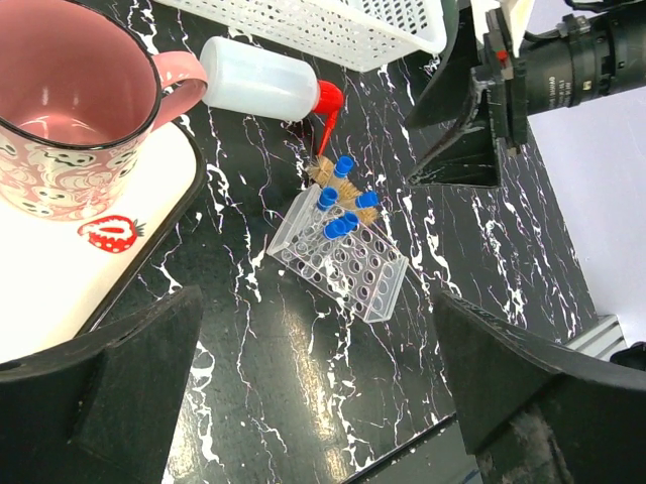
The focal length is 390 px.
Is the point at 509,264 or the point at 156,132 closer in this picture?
the point at 156,132

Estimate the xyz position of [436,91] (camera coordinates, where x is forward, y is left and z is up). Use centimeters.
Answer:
(35.6, -10.2, 14.1)

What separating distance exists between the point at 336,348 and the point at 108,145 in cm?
26.8

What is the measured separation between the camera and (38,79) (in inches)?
8.90

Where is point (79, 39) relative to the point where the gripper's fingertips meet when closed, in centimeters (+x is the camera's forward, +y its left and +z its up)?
(6.4, 13.2, 13.2)

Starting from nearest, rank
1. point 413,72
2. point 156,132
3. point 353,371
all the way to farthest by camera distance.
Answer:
point 156,132 → point 353,371 → point 413,72

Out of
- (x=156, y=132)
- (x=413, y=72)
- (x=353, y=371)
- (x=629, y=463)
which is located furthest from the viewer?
(x=413, y=72)

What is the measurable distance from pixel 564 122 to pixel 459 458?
67.6cm

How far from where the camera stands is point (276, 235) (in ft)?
1.218

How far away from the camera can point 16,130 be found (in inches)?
6.83

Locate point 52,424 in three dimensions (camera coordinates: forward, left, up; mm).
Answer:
(65, 45, -30)

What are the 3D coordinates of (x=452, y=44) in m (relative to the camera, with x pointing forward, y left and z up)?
(0.325, -0.107, 0.167)

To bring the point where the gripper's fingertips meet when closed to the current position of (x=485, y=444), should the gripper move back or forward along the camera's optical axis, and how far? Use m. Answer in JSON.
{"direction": "back", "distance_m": 0.047}

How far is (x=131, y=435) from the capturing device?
0.092 meters

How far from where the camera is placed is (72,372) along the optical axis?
0.230 ft

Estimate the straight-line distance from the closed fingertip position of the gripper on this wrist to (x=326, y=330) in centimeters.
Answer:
24.0

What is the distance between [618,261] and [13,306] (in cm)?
90.7

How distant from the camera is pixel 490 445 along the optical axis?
0.100 meters

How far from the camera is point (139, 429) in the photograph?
9.6 centimetres

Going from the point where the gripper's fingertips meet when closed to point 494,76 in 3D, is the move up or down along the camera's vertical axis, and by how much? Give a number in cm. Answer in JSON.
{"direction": "up", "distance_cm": 12.7}

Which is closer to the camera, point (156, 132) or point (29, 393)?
point (29, 393)

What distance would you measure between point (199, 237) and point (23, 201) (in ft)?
0.407

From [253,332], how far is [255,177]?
0.147m

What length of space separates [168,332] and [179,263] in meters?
0.219

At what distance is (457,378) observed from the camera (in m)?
0.122

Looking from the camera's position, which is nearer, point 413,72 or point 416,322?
point 416,322

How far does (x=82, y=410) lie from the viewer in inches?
2.87
